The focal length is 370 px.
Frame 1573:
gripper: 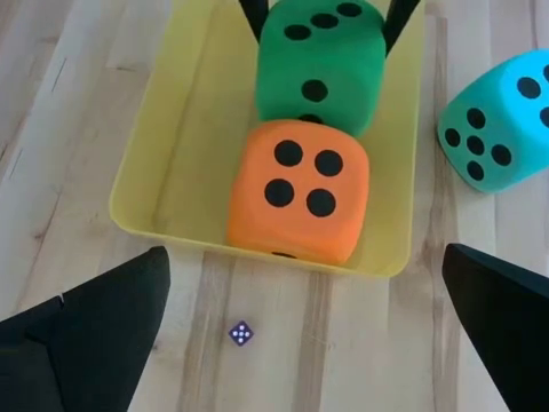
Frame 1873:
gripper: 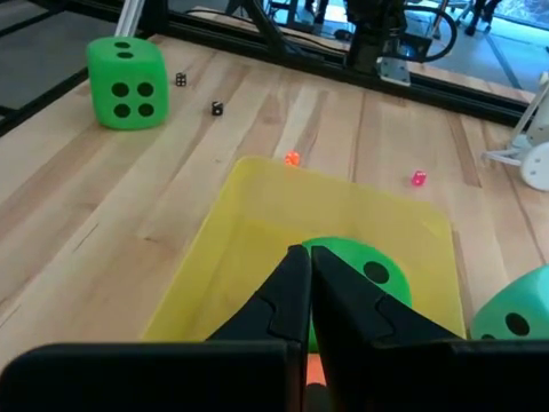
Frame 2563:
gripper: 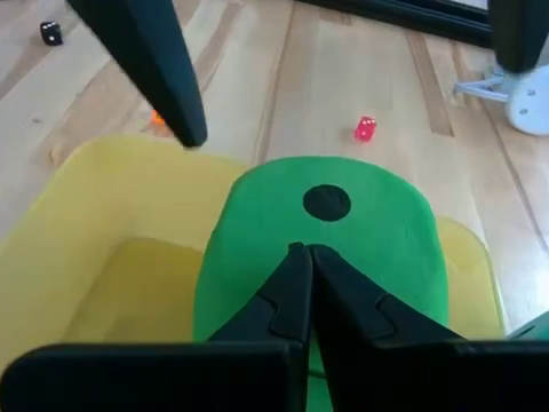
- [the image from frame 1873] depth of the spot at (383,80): 62.0 cm.
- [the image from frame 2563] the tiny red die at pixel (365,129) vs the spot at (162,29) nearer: The spot at (162,29).
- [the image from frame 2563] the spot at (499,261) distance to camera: 25.2 cm.
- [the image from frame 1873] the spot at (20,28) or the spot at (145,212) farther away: The spot at (20,28).
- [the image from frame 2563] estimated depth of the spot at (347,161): 13.8 cm.
